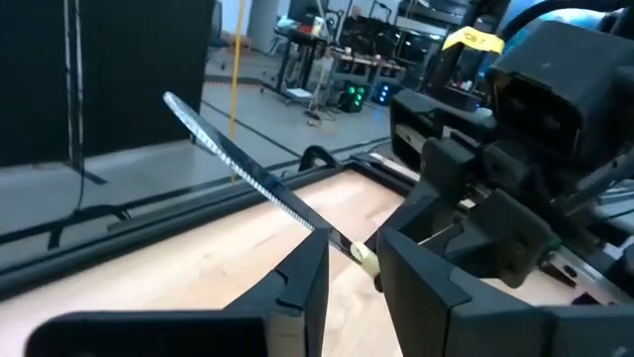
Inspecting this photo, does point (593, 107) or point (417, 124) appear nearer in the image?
point (593, 107)

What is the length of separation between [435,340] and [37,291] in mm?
333

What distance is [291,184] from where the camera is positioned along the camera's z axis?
549mm

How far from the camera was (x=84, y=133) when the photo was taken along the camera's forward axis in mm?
1861

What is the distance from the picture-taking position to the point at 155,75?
2.098 metres

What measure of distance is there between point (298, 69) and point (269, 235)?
4540 millimetres

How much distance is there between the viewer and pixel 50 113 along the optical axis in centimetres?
165.0

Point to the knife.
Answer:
(252, 176)

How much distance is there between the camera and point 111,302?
276 millimetres

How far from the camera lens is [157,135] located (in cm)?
231.1

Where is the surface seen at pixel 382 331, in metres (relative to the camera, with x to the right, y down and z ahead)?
(0.067, 0.159, 0.339)

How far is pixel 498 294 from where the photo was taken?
2.43 inches

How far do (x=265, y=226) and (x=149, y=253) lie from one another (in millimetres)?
151

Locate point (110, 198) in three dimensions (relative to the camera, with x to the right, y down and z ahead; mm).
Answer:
(-1127, 90, 1714)

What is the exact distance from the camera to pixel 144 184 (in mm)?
1919

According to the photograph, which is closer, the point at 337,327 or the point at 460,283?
the point at 460,283

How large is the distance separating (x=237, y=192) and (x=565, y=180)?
0.392 meters
